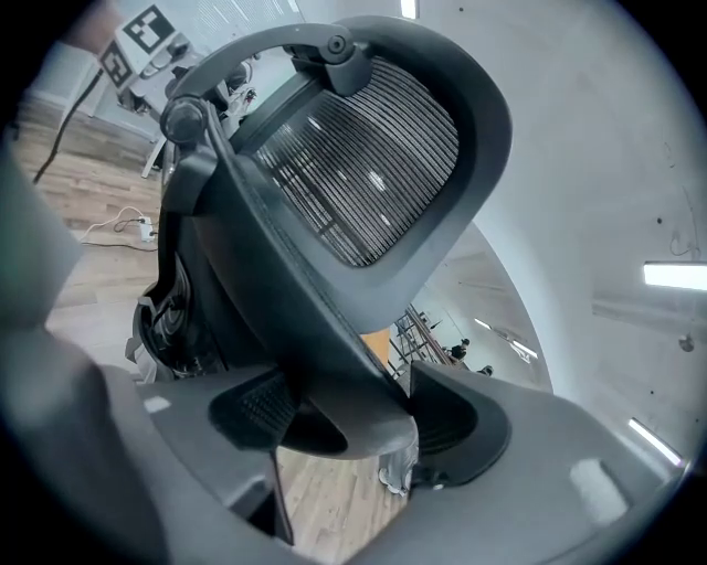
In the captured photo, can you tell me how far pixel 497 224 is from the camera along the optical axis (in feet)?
4.715

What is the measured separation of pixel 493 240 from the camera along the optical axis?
4.841 feet

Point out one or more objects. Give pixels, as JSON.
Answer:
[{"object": "mesh backrest", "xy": [365, 164]}]
